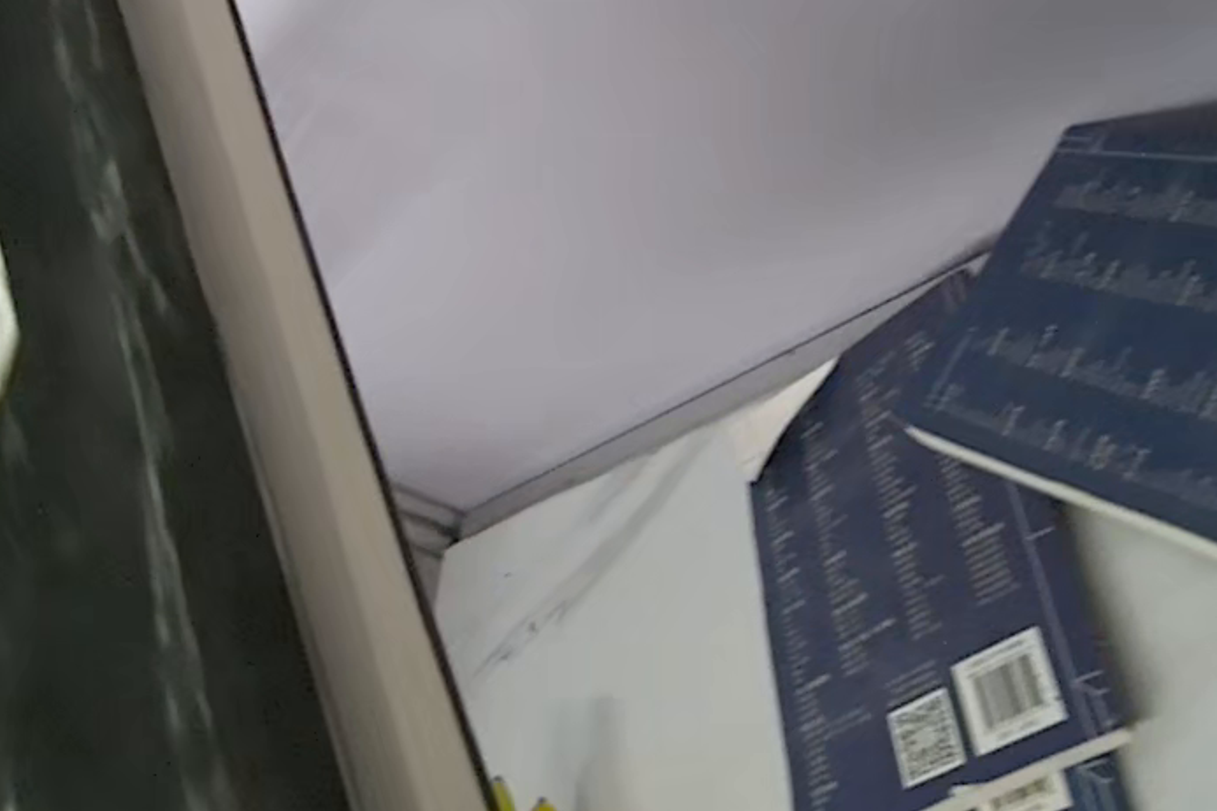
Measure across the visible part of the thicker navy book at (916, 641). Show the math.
Actual span ≈ 17.2 cm
Edge pixels: (832, 371), (966, 800)
Span in the image = √((966 − 832)² + (800 − 371)²) = 449 px
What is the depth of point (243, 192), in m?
0.144
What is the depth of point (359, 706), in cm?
12.0
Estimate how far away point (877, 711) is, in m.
0.424
